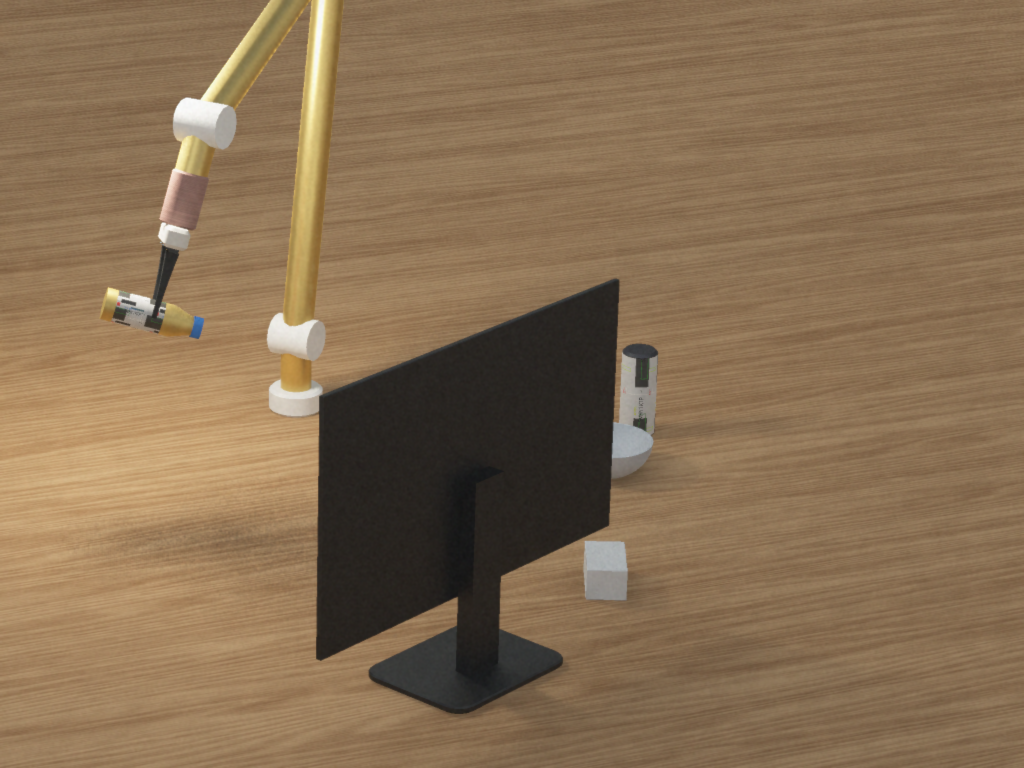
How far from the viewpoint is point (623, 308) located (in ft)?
20.607

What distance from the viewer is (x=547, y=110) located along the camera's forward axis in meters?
7.230

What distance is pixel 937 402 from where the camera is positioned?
5946 millimetres

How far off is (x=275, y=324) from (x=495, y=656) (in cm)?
93.7

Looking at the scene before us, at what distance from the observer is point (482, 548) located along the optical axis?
4.945 metres

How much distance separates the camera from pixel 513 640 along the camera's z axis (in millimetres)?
5103

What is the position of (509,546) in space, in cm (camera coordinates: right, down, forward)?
(-0.3, 21.0, 503.5)

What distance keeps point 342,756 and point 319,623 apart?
0.171 m

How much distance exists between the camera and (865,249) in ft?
21.575

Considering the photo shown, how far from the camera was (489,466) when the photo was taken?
16.242 ft

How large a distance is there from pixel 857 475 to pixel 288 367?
0.859m

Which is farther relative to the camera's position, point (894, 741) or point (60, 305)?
point (60, 305)

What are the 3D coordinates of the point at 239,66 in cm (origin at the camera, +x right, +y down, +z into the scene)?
(-37.9, -44.1, 542.3)

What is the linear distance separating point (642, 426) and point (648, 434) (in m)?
0.101

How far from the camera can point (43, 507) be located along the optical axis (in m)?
5.480

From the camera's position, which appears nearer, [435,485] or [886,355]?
[435,485]

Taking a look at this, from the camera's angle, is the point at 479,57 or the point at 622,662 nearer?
the point at 622,662
